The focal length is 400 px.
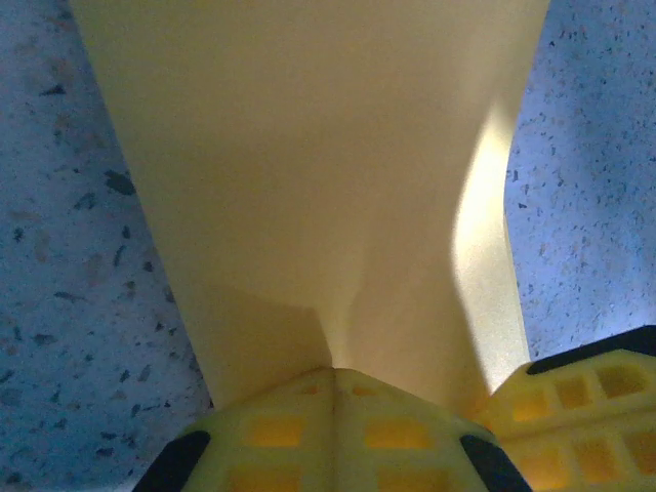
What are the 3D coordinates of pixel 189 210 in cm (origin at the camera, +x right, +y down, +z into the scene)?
(-2.5, -0.6, 7.1)

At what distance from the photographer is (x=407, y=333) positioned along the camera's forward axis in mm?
106

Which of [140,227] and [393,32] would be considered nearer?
[140,227]

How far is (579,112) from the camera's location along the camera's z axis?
0.130 metres

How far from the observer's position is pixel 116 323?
6.9cm

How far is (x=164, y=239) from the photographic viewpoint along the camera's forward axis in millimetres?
70

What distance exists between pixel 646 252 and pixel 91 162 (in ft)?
0.683

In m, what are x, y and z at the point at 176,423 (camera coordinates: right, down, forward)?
(-0.030, 0.035, 0.077)

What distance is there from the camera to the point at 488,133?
4.43 inches

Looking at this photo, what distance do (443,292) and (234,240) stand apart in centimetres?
6.3

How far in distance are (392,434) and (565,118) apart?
0.371 ft

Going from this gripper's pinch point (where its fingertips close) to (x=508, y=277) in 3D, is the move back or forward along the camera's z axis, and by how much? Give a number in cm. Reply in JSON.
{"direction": "forward", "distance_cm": 3.2}

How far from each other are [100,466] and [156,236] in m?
0.043

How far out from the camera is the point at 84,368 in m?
0.068

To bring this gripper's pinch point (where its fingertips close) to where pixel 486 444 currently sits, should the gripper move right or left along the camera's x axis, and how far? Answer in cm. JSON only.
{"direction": "right", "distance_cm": 2.3}

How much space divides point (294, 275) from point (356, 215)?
2.0 cm

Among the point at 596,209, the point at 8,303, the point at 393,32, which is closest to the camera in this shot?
the point at 8,303

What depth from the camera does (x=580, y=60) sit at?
12.6 cm

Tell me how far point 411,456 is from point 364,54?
7.7 cm

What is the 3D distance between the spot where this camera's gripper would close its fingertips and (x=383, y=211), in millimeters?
44

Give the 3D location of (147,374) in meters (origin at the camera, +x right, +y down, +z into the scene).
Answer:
(-0.033, 0.024, 0.073)

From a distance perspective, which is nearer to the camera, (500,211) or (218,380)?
(218,380)

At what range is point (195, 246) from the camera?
0.073 meters

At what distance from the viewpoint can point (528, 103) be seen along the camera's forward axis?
0.380 feet

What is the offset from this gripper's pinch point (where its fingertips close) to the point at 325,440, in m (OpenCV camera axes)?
(-0.002, -0.004, -0.031)

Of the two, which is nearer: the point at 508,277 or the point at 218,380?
the point at 218,380

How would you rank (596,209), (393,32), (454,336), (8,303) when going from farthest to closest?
(596,209)
(454,336)
(393,32)
(8,303)
